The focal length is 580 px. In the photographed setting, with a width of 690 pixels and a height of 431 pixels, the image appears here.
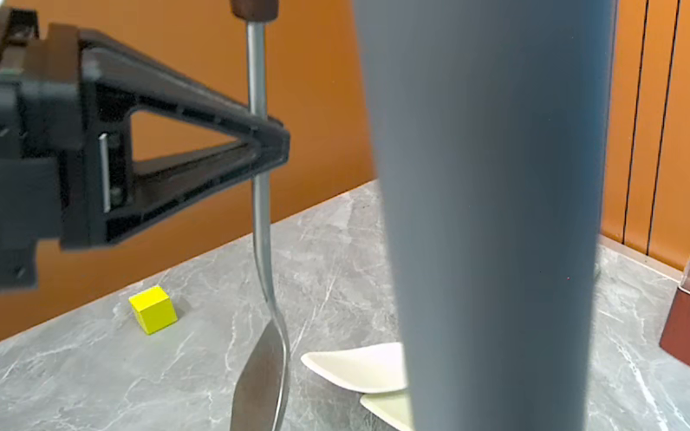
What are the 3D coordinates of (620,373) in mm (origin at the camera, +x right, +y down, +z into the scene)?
(248, 134, 483)

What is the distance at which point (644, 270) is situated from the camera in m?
0.60

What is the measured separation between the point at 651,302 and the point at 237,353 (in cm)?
41.6

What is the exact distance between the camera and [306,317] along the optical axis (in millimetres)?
635

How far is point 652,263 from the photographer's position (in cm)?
61.4

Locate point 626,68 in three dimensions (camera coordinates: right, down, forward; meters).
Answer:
(0.309, -0.155, 0.592)

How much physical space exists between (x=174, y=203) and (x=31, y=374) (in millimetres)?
449

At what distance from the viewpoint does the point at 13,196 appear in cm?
21.6

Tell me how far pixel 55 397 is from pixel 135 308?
96 millimetres

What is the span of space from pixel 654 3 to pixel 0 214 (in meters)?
0.56

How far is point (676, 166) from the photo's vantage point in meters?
0.58

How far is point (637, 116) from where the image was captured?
1.969ft

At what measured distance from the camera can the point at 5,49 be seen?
238 millimetres

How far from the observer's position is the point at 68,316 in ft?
2.31

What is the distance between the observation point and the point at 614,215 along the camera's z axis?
0.68 m

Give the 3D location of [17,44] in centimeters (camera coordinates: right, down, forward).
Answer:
(-10.8, -5.6, 24.5)
